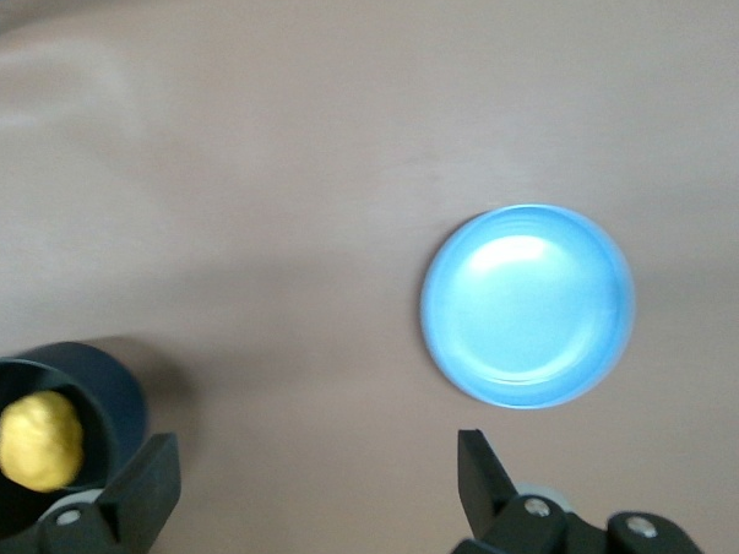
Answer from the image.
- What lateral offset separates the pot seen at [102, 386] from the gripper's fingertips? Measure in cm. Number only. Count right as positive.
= -20.6
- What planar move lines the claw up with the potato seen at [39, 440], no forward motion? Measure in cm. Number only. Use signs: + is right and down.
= [-27.0, 13.0]
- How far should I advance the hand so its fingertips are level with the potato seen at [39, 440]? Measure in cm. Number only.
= 25.4
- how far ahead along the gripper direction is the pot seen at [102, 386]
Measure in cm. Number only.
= 24.8
